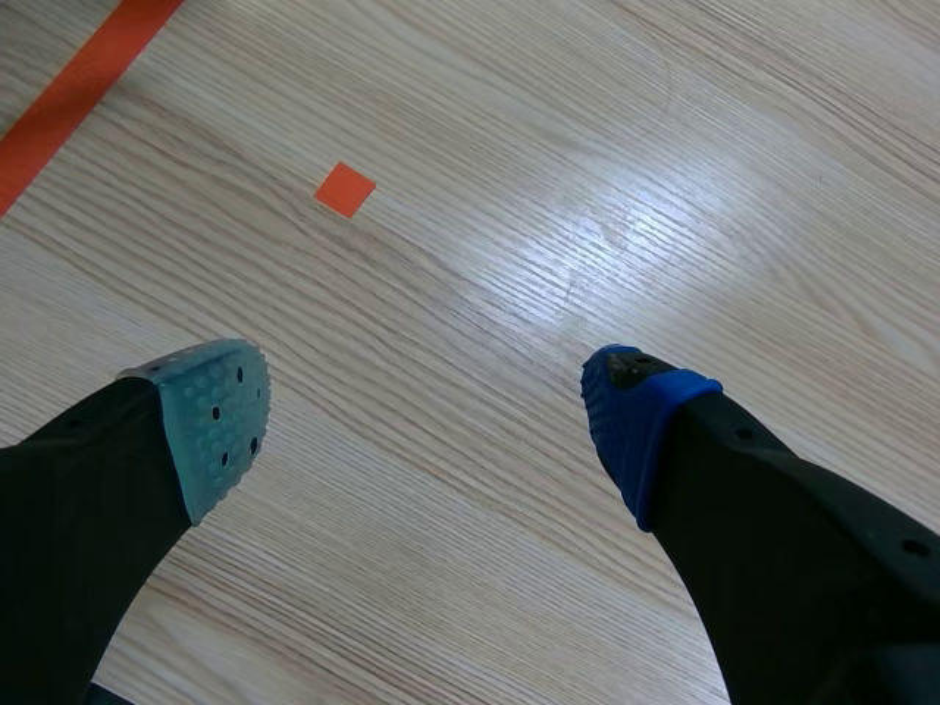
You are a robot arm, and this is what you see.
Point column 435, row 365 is 0.0 cm above the work surface.
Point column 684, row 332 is 0.0 cm above the work surface.
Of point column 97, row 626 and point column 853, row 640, point column 853, row 640 is higher.
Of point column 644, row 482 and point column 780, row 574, point column 780, row 574 is higher.
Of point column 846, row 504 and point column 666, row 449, point column 846, row 504 is higher.
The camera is 24.4 cm above the work surface.
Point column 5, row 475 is 16.7 cm above the work surface.
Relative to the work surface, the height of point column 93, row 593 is 15.4 cm.
